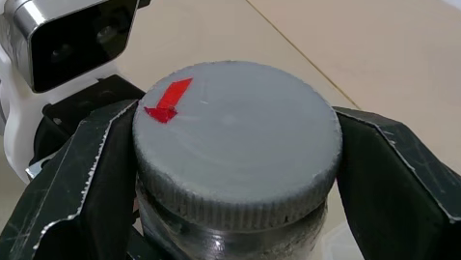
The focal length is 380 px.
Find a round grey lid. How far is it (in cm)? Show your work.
Location: (238, 143)
Edges: (135, 146), (340, 146)
Apparent size = 340 − 135 = 205 px
Physical size ≈ 4.4 cm
Distance from the camera = focal length × physical size / apparent size = 380 × 4.4 / 205 = 8.2 cm
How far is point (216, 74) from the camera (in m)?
0.100
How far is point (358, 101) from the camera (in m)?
0.406
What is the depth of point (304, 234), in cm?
8.5
